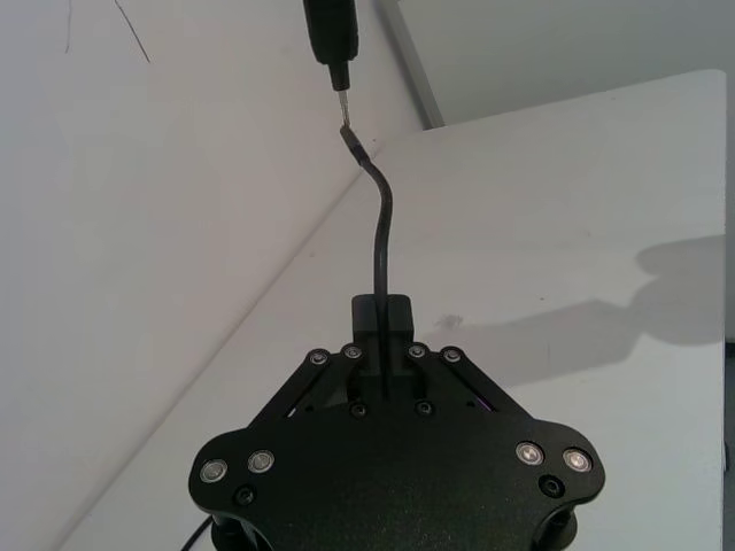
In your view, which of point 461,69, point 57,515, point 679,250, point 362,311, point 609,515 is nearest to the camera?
point 362,311

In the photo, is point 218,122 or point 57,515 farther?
point 218,122

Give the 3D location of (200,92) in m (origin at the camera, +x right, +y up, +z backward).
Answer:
(-0.204, 0.230, -0.548)

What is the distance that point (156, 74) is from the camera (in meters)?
0.502

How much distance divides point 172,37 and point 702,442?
24.46 inches

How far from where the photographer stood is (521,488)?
0.093 metres

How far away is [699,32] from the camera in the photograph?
673mm

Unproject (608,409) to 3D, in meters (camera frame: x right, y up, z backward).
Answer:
(0.166, -0.089, -0.311)

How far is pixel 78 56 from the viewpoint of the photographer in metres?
0.435

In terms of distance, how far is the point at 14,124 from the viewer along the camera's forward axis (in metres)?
0.394

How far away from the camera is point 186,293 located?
0.540 meters

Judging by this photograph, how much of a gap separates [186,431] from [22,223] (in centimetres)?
25.4

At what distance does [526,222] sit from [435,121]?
23.67 inches

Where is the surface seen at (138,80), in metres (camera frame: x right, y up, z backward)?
(-0.248, 0.216, -0.485)

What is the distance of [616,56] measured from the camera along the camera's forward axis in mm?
742

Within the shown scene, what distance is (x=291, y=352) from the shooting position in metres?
0.508

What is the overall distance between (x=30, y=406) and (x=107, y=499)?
12.2 cm

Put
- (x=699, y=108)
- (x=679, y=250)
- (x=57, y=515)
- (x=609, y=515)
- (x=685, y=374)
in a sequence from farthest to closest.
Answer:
(x=699, y=108) > (x=57, y=515) > (x=679, y=250) > (x=685, y=374) > (x=609, y=515)

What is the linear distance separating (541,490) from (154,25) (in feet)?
1.928

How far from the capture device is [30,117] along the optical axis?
1.325 ft

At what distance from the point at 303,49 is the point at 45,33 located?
373 millimetres

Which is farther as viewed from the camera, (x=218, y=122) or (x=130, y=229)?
(x=218, y=122)

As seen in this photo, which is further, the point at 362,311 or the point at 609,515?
the point at 609,515
